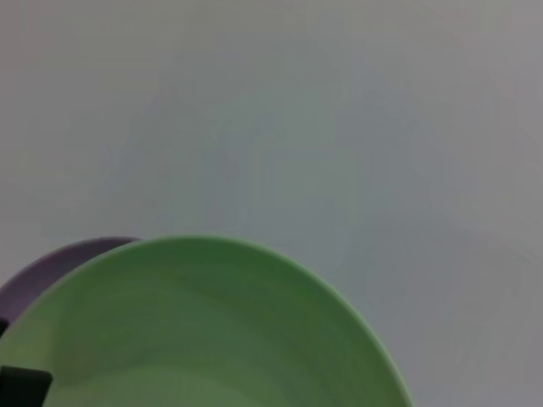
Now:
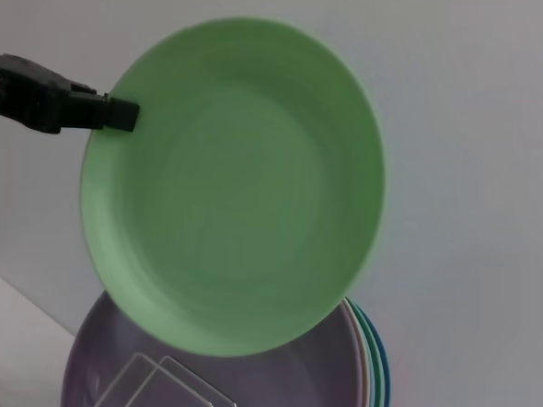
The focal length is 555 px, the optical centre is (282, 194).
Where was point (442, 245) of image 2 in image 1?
[340, 224]
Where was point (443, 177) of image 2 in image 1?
[336, 156]
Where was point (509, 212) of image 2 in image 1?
[400, 186]
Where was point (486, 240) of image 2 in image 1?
[381, 215]
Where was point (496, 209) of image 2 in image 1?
[388, 184]
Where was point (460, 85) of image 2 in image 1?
[347, 62]
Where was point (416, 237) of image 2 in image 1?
[315, 218]
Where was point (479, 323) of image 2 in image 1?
[379, 297]
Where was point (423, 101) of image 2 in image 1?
[312, 80]
